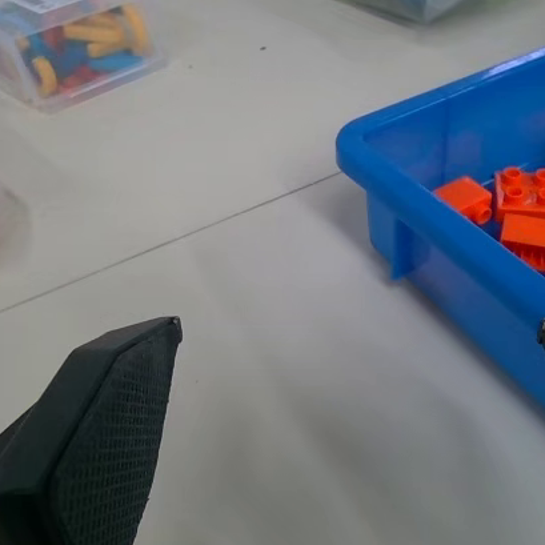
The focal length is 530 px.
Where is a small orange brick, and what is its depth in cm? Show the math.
Position in the image: (463, 193)
Endpoints: (449, 184), (491, 213)
Span in pixels = sqrt((491 - 449)^2 + (213 - 184)^2) = 51 px
Physical span: about 2.4 cm
Depth = focal length * physical span / span in pixels = 530 * 2.4 / 51 = 24.9 cm
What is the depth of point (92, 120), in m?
0.356
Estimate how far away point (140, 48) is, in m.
0.384
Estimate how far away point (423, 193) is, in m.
0.181
